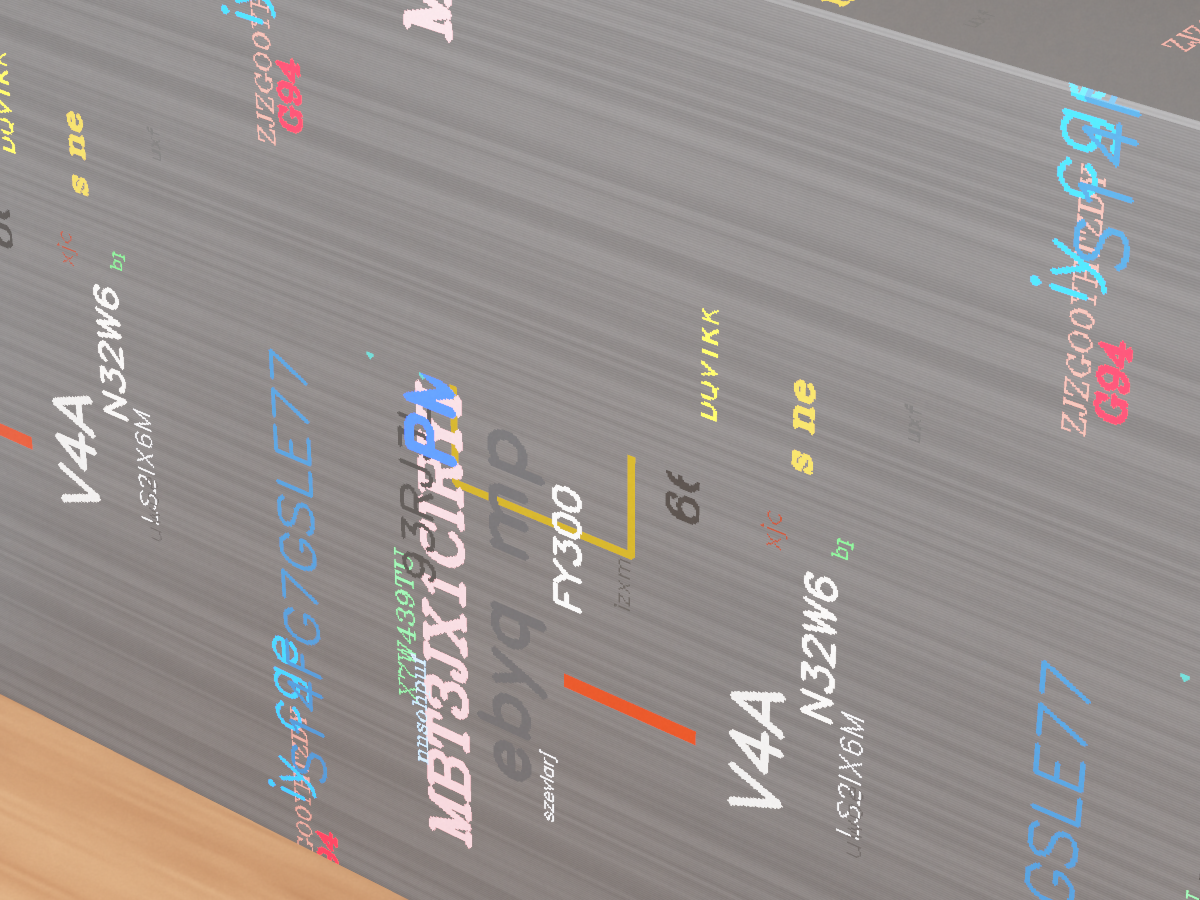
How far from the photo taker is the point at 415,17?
0.521m

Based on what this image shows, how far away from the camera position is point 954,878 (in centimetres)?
52.3

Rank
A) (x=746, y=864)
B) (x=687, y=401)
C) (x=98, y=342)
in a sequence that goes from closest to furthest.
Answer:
(x=687, y=401), (x=746, y=864), (x=98, y=342)

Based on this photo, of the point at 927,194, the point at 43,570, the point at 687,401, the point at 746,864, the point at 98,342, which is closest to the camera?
the point at 927,194

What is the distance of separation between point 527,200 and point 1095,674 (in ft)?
0.366

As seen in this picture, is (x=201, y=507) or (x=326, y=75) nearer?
(x=326, y=75)

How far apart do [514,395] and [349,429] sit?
40mm

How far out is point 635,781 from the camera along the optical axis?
56.0cm

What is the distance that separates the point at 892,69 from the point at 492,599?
0.135 m

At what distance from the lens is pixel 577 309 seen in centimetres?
52.4

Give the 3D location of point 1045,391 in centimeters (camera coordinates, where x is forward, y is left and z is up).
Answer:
(47.3, -6.1, 0.8)

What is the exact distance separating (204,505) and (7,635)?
7.5cm

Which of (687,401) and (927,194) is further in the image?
(687,401)

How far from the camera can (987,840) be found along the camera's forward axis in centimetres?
51.5

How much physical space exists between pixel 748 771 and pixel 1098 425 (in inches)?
3.95

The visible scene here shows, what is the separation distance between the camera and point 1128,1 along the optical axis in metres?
0.474

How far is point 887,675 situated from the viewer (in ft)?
1.688

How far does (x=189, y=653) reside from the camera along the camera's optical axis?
62.3 cm

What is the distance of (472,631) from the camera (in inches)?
22.46

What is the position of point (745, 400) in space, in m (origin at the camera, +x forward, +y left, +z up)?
(0.510, -0.021, 0.007)

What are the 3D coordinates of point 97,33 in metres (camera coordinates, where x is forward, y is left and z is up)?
(0.569, 0.083, 0.069)
